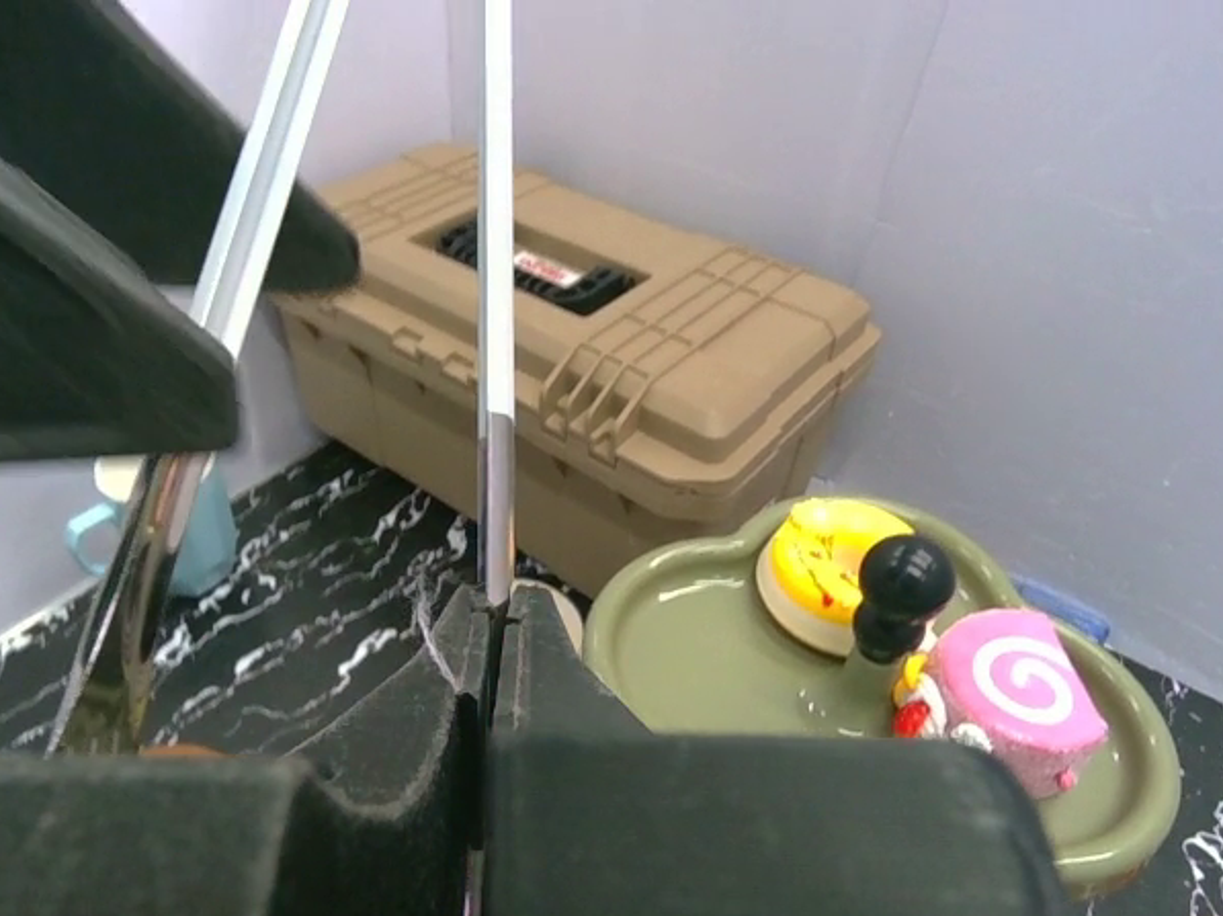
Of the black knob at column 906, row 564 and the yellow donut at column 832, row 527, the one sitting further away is the yellow donut.
